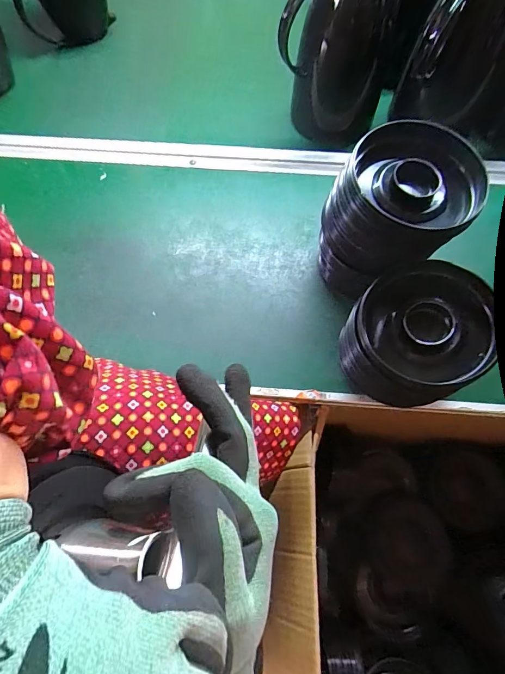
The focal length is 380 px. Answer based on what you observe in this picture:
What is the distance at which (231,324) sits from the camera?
451mm

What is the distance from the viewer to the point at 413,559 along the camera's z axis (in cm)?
56.0

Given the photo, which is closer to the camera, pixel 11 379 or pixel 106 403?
pixel 11 379

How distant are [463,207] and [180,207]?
0.353 meters

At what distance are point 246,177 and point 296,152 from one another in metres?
0.083

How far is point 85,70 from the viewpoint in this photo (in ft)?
2.253

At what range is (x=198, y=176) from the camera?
21.77 inches

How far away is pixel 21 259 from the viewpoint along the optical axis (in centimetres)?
19.5

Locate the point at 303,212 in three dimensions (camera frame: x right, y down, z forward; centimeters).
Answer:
(6.9, -17.0, 51.1)

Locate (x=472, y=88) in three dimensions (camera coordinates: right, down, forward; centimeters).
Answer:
(30.4, -34.4, 52.1)

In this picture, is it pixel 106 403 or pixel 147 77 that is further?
pixel 147 77

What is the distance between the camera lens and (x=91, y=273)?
0.477 metres

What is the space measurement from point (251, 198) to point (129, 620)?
50.6 centimetres

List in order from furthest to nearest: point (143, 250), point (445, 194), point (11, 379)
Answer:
point (143, 250)
point (445, 194)
point (11, 379)

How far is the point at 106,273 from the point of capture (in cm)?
47.7

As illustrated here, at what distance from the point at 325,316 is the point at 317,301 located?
2.2cm

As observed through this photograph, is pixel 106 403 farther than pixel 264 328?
No

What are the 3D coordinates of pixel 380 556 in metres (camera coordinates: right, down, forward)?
(0.196, 0.335, 0.575)

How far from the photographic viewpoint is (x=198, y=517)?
0.168 meters

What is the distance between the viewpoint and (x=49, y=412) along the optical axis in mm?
162

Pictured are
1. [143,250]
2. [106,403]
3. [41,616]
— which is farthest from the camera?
[143,250]

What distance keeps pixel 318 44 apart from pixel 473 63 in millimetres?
217

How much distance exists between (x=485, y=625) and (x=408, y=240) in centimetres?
52.6
